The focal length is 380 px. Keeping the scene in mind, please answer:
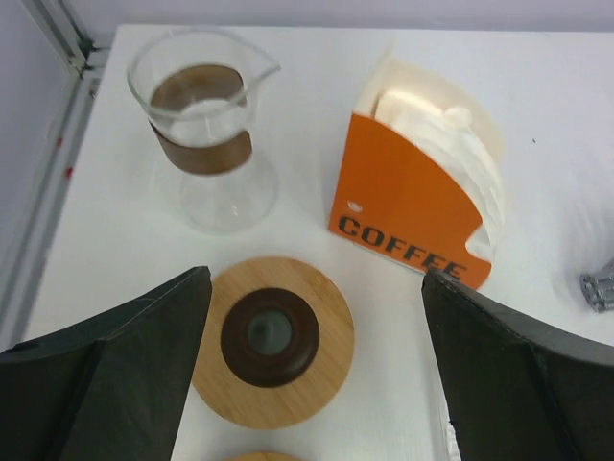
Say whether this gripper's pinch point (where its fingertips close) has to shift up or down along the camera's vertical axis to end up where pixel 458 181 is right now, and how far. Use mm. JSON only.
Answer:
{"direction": "up", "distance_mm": 49}

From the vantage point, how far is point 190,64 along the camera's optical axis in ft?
0.820

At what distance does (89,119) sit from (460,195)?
35.0cm

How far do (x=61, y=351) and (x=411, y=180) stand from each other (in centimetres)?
19.3

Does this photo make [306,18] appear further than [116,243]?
Yes

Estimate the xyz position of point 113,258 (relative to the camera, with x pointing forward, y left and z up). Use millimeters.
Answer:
(301, 160, -22)

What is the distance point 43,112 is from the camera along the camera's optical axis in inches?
15.47

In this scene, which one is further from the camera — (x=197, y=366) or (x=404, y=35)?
(x=404, y=35)

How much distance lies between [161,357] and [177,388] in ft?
0.060

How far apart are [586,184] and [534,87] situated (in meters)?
0.123

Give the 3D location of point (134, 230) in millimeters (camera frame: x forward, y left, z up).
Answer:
(312, 148, 0)

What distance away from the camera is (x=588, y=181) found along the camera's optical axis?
347 millimetres

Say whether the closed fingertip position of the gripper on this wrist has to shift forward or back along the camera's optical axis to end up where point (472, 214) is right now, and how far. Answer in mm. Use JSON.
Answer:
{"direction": "forward", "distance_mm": 71}

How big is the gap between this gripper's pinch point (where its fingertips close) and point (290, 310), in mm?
122

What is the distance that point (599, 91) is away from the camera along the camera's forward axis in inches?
15.67

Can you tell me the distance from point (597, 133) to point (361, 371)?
1.104 feet

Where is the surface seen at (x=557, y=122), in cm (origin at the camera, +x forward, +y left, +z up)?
(37.8, -25.1, 11.1)

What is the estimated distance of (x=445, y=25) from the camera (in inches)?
16.94

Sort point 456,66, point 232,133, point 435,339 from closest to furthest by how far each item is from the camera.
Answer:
point 435,339, point 232,133, point 456,66

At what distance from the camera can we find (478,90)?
0.393 metres

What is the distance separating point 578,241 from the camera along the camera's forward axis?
319 millimetres

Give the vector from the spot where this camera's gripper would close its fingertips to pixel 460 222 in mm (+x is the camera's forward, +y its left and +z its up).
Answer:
(83, -91, 25)

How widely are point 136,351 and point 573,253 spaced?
347 millimetres

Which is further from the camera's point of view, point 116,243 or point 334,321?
point 116,243

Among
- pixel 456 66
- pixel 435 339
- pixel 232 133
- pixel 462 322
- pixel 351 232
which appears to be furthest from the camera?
pixel 456 66

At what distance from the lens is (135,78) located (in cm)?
22.2

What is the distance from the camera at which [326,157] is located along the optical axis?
1.149 ft
